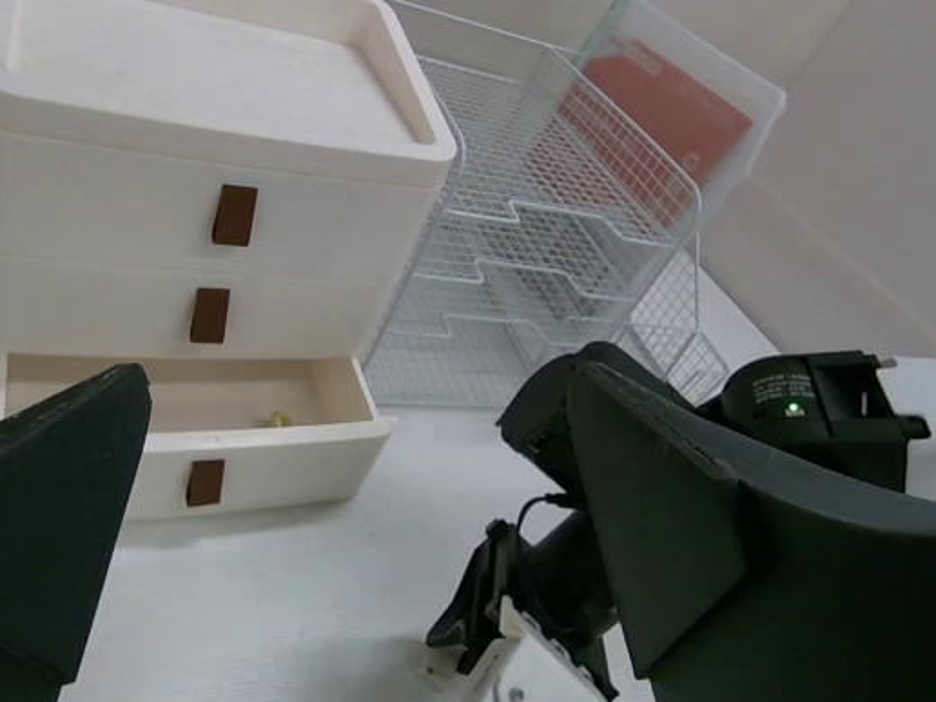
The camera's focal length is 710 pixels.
Question: How far is the drawer box located at [75, 309] beyond where the jaws currently end, along the gripper axis?
Answer: 17.9 cm

Question: Which way must you shift to be aligned with the drawer box located at [75, 309]: left or right?
Answer: left

